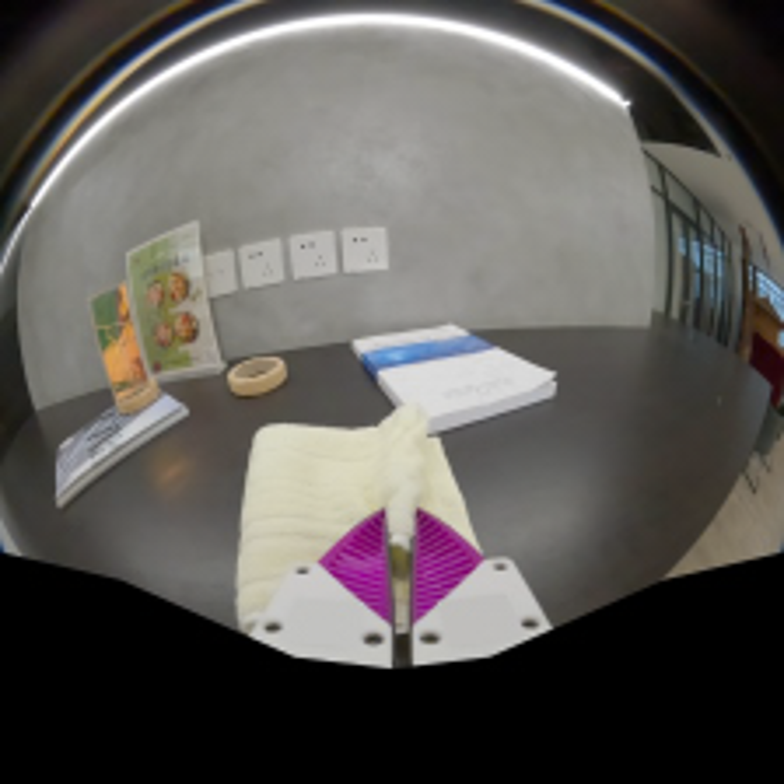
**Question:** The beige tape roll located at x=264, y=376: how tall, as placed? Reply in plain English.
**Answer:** Its top is 2.9 centimeters up.

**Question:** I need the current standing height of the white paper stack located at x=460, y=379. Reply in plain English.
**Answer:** It's 2.4 centimeters tall.

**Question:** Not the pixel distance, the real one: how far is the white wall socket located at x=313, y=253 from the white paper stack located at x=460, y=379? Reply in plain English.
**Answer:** That's roughly 37.3 centimeters.

